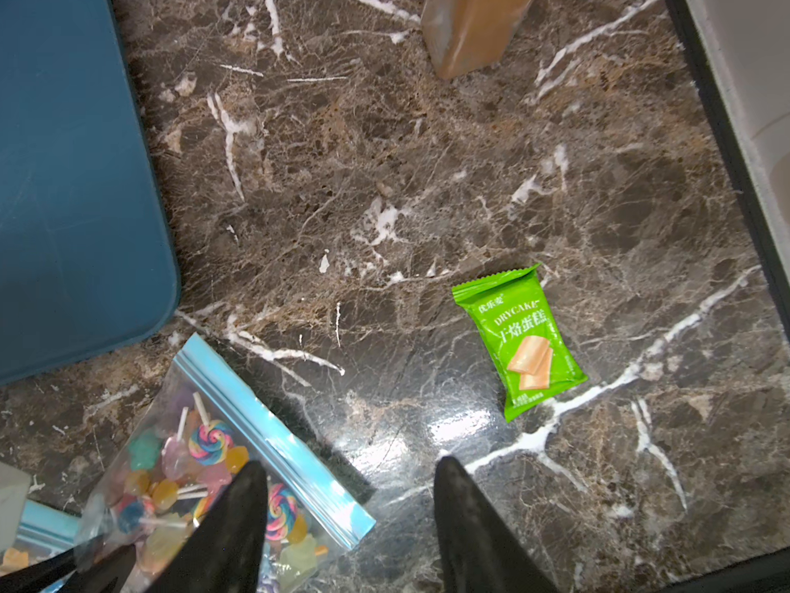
Q: Operator check: the brown box at [473, 18] left or right of TCP? Tell me briefly.
A: Hmm, right.
Q: how much to nudge the hand left or right for the marble at [338, 185]
Tell me briefly.
A: Looks like 0.3 inches to the left.
Q: Is 8 inches more than the distance from the fingertips to the pack at [519, 341]? Return a boolean.
A: True
